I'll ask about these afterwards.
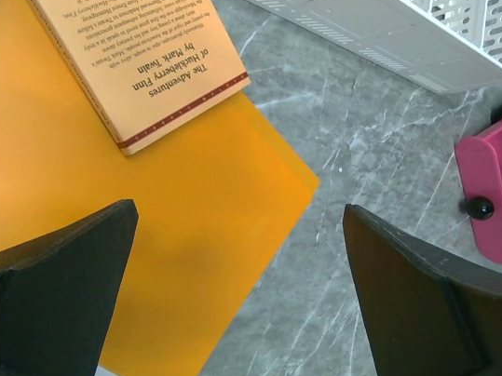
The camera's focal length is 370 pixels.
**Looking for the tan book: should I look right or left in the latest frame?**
left

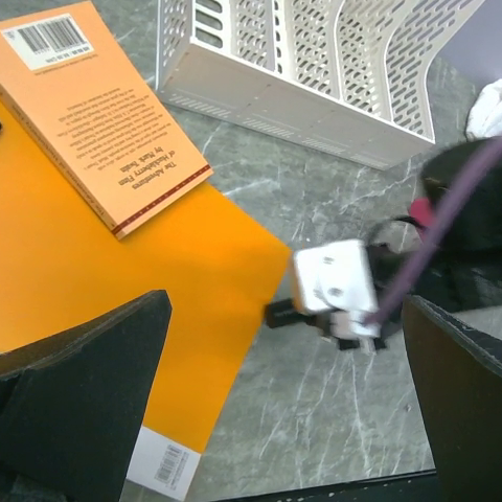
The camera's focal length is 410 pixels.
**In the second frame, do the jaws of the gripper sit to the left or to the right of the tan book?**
right

